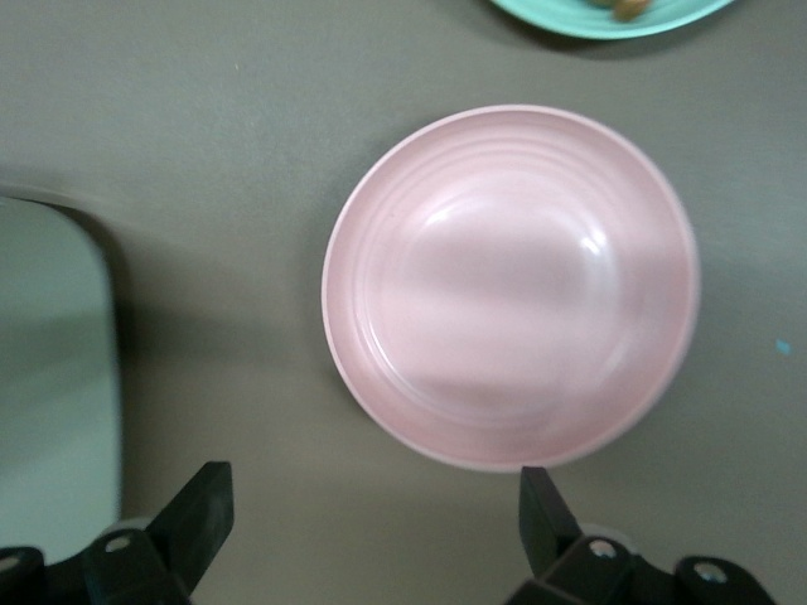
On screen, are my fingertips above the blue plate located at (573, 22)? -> no
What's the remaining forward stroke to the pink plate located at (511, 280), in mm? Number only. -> 125
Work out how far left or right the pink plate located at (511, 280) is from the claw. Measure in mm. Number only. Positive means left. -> -70
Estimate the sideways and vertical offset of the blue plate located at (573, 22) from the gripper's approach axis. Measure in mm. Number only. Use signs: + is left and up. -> (-92, 197)
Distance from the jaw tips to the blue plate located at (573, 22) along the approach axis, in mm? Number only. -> 94
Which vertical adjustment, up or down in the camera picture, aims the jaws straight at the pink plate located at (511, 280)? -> up
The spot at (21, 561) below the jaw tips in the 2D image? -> yes
